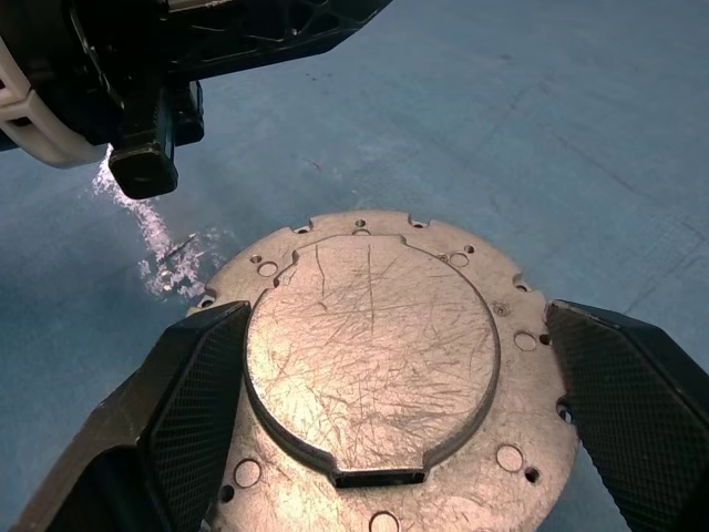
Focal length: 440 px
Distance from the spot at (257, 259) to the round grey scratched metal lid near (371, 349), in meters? 0.044 m.
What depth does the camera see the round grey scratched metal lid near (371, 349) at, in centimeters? 9.0 cm.
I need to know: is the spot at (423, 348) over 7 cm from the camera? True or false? True.
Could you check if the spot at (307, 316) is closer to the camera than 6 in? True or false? True.
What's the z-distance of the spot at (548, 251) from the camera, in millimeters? 167 mm.
